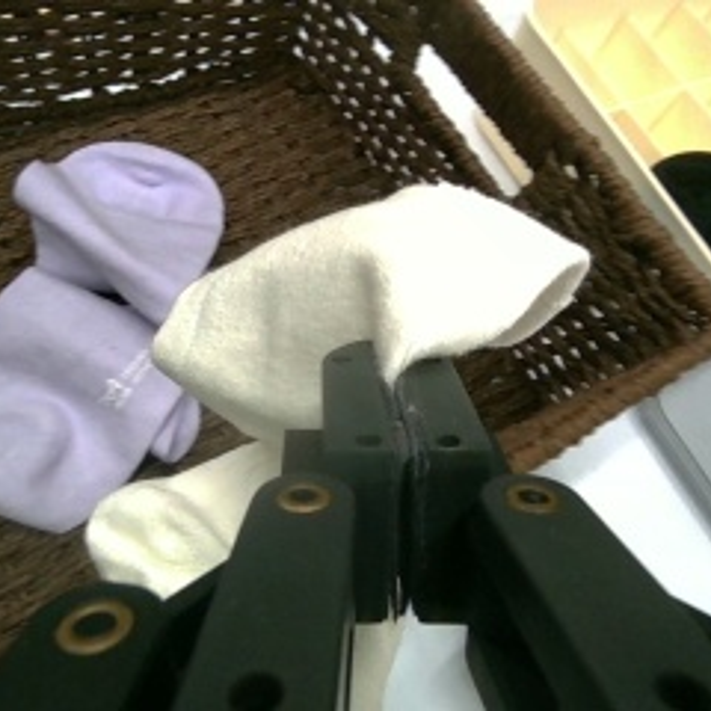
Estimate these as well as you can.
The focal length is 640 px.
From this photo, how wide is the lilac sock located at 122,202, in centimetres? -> 8.1 centimetres
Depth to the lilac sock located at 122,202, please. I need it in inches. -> 11.9 inches
